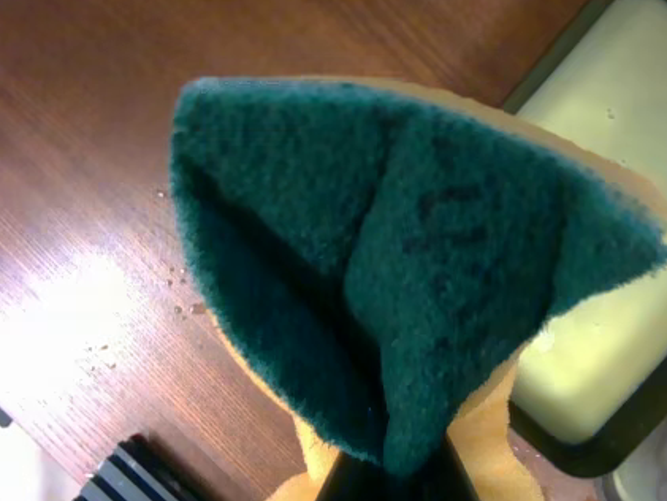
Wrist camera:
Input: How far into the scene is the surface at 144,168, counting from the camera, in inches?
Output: That's 15.4 inches.
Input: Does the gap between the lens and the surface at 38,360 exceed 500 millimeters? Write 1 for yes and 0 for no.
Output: 0
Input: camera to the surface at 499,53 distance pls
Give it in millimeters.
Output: Somewhere near 331 millimeters.
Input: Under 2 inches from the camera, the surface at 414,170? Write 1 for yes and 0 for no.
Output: 0
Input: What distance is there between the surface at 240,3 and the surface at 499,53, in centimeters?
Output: About 18.4 centimeters, straight-line.
